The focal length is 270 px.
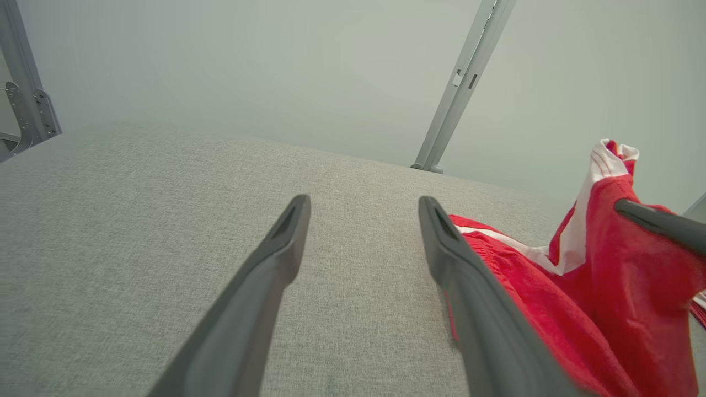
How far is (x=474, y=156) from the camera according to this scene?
0.776m

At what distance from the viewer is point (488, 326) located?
61 millimetres

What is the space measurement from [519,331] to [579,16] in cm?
81.8

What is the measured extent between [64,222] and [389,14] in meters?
0.623

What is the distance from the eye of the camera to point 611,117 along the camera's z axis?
2.337 ft

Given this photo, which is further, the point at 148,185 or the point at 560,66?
the point at 560,66

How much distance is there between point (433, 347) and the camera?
20.2 centimetres

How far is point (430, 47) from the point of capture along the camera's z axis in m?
0.606

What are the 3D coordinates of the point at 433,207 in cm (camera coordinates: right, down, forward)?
(3.0, 0.7, 9.7)

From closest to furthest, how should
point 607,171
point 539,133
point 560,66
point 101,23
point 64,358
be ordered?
point 64,358, point 607,171, point 101,23, point 560,66, point 539,133

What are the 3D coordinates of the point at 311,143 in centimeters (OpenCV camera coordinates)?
(-11.0, -12.3, 73.1)

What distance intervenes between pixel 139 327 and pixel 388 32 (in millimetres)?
641

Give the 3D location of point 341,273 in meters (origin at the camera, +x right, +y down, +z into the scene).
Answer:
(-0.009, 0.075, 0.236)

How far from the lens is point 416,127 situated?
715 millimetres

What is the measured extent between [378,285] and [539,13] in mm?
703

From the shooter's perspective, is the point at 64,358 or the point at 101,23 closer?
the point at 64,358

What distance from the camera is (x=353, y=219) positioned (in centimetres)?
29.7

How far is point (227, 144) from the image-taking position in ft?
1.240

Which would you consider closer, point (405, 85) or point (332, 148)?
point (405, 85)

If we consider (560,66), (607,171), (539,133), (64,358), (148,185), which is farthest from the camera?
(539,133)

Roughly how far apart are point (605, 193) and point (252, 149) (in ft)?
1.294

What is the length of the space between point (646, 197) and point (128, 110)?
5.260ft

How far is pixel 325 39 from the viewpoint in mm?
590
